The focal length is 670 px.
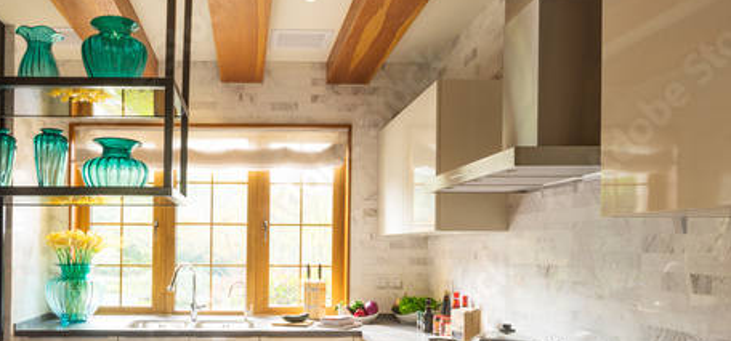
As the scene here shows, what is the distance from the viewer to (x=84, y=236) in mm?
3953

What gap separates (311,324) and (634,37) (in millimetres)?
2889

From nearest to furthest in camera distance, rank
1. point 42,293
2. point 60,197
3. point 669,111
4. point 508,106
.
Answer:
point 669,111, point 60,197, point 508,106, point 42,293

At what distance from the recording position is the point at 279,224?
4677mm

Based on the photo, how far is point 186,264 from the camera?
413 centimetres

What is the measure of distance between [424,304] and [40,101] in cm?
284

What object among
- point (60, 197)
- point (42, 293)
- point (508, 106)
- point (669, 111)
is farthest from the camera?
point (42, 293)

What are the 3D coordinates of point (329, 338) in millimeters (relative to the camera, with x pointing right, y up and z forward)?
(-234, -1023, 4012)

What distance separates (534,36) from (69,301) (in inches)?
121

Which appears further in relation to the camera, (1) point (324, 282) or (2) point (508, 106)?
(1) point (324, 282)

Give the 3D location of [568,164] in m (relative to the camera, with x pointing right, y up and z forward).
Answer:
(0.59, 0.01, 2.19)

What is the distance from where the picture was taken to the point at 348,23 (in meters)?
3.77

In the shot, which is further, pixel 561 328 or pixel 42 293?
pixel 42 293

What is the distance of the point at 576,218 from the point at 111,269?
120 inches

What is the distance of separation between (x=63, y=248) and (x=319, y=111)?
195cm

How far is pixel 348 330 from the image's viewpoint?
408cm

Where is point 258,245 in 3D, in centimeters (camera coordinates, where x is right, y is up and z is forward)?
(-76, -53, 462)

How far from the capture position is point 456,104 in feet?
10.9

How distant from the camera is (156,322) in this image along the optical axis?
402 centimetres

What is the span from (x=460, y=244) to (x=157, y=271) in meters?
2.02

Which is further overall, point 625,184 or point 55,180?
point 55,180

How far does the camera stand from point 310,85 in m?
4.71

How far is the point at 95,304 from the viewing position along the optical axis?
13.2 ft
